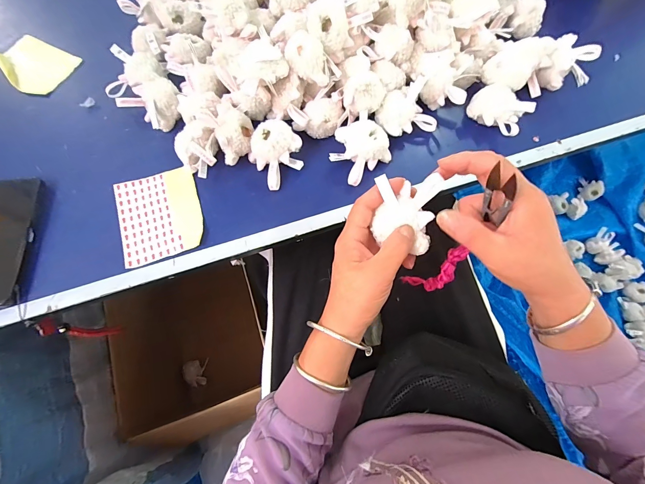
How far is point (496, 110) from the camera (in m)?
0.395
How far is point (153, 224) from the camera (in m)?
0.389
